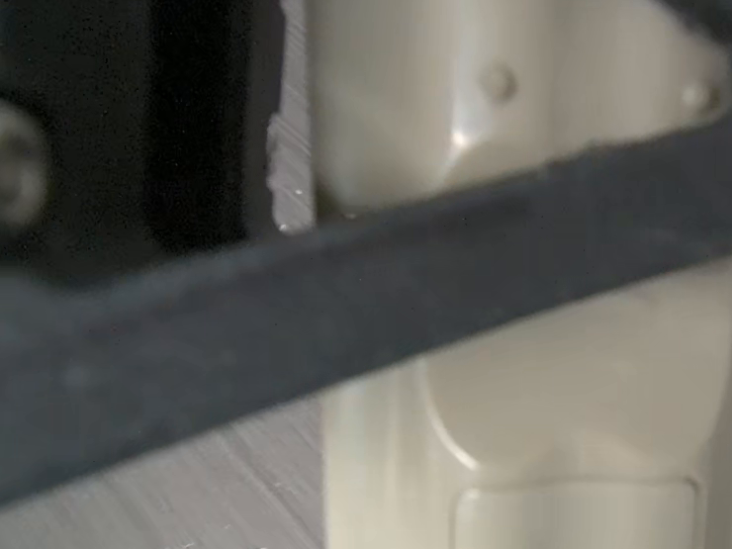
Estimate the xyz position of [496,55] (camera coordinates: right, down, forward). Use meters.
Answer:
(0.011, -0.016, 0.054)

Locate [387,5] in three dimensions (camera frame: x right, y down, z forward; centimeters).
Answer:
(0.2, -2.0, 5.7)

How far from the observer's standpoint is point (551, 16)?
0.173ft

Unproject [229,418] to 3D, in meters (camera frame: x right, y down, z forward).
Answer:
(-0.008, 0.009, 0.048)

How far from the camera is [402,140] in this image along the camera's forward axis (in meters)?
0.06

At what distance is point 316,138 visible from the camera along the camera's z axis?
0.205 ft

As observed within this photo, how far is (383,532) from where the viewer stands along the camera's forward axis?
2.53 inches

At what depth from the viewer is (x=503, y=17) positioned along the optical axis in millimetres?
53

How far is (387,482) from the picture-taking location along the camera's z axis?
2.50 inches

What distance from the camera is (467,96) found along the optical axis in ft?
0.18

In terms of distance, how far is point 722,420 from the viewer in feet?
0.18

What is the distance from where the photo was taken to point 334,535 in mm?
69
